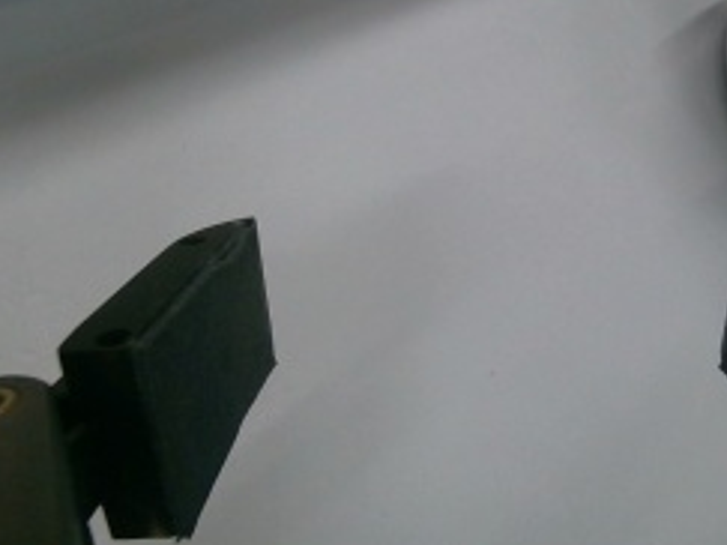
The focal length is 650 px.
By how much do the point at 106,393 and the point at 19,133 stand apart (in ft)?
0.413

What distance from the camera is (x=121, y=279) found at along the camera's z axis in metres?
0.166

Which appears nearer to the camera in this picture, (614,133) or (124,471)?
(124,471)

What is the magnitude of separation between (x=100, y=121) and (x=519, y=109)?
0.422 feet

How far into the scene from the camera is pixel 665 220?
0.214m

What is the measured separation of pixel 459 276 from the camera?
0.188 metres

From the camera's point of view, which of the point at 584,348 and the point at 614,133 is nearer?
the point at 584,348

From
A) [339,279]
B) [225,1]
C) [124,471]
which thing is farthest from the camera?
[225,1]

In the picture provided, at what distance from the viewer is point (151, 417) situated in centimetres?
7.5

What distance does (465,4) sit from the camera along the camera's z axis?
0.230m

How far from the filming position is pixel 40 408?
71 mm

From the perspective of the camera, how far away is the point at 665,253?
209mm

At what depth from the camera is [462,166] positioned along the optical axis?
0.669 feet

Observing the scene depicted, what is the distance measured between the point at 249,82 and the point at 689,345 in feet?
0.523

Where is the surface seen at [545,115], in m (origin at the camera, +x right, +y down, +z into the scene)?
(0.064, -0.055, 0.220)

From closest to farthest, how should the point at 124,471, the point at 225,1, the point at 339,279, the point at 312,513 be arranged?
the point at 124,471 < the point at 312,513 < the point at 339,279 < the point at 225,1

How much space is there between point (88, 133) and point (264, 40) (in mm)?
59

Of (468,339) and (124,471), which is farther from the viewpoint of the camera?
(468,339)

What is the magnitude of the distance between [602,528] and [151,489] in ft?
0.437

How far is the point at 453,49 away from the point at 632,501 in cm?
15.5

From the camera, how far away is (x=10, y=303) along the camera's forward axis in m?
0.158

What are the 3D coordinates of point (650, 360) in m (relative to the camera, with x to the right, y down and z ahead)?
(0.089, 0.028, 0.191)

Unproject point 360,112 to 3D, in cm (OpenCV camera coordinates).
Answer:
(0.0, -5.0, 20.3)
